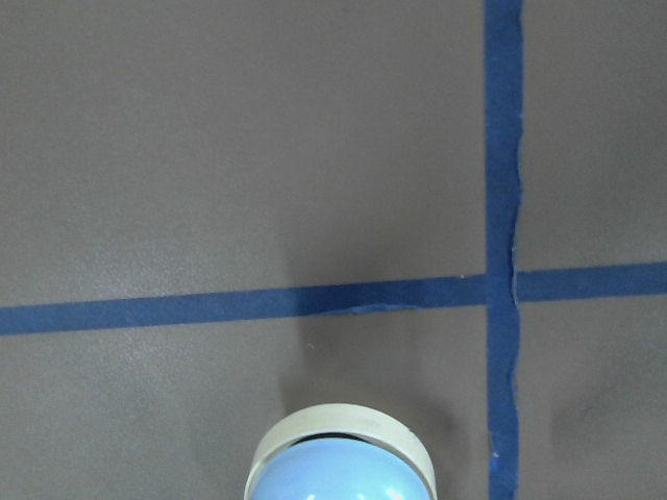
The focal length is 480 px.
deeper of pixel (597, 104) and pixel (174, 272) = pixel (174, 272)
depth at pixel (310, 266) (millimeters) = 164
true distance pixel (530, 268) to pixel (597, 104) (millimeters) = 53
camera-to-pixel (271, 364) distance (millimeters) = 172
estimated depth of pixel (45, 330) (millimeters) = 177
distance from camera to pixel (530, 268) (millimeters) = 158
pixel (504, 170) camera distance (millimeters) = 150
